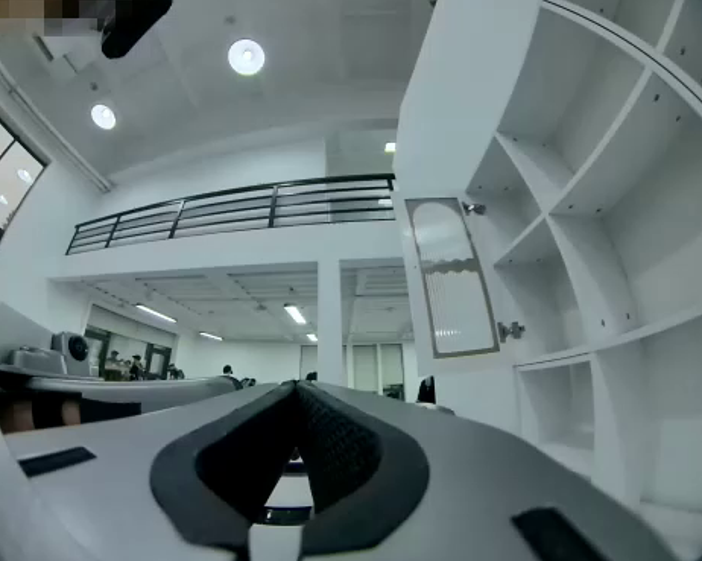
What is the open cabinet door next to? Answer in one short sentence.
The open cabinet door is next to the white shelves.
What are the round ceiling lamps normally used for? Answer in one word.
Lighting
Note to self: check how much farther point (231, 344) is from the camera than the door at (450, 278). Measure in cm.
roughly 463 centimeters
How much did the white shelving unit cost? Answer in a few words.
Can't tell from the photo.
